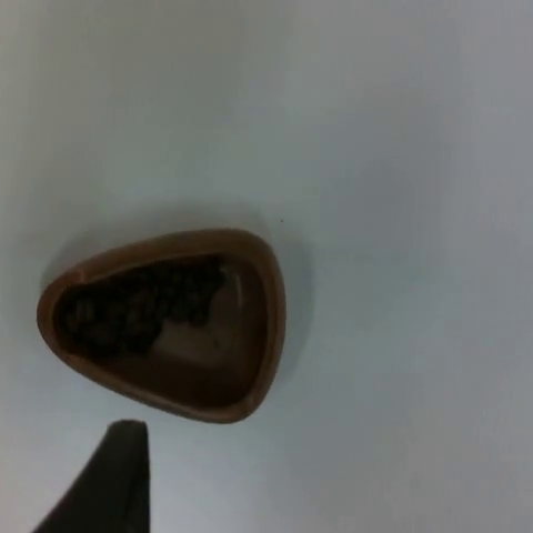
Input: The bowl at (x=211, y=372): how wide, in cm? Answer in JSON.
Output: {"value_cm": 9.6}
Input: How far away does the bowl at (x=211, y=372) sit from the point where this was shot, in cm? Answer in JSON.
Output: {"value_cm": 27.6}
